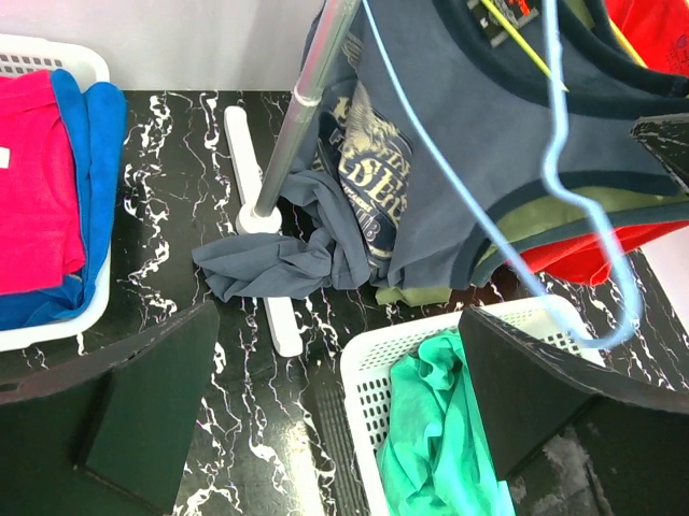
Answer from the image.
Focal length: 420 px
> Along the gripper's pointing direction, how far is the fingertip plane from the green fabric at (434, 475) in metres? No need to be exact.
0.04 m
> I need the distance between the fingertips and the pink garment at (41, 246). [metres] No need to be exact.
0.37 m
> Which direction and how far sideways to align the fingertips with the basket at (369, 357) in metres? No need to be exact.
right: 0.03 m
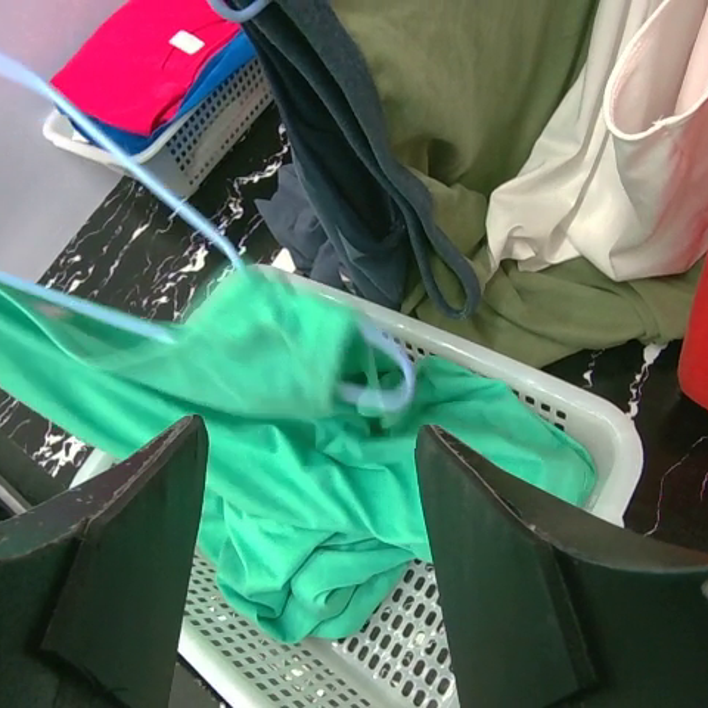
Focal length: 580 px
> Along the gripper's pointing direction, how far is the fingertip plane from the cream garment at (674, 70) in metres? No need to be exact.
0.17 m
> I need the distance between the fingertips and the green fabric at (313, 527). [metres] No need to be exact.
0.26 m
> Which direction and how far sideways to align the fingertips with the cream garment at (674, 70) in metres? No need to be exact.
right: 0.16 m
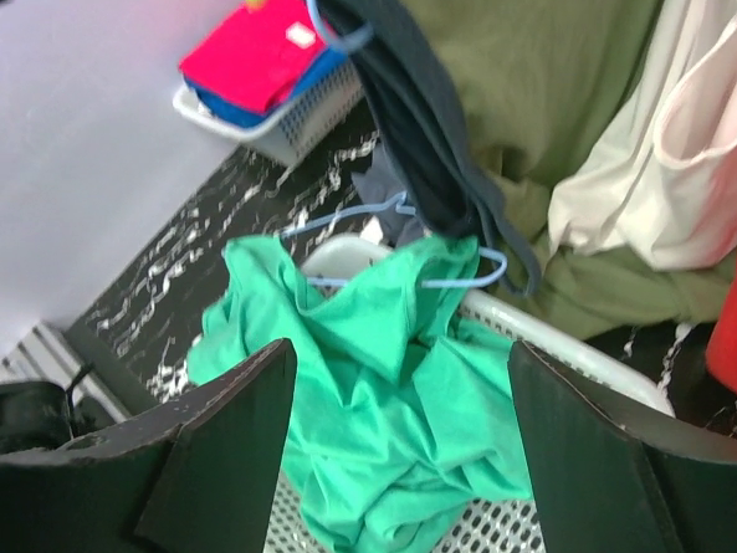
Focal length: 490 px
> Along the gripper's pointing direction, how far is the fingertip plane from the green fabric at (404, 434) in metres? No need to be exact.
0.08 m
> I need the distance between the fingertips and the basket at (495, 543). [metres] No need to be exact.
0.32 m
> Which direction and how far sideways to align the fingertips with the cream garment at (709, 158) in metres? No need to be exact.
right: 0.16 m
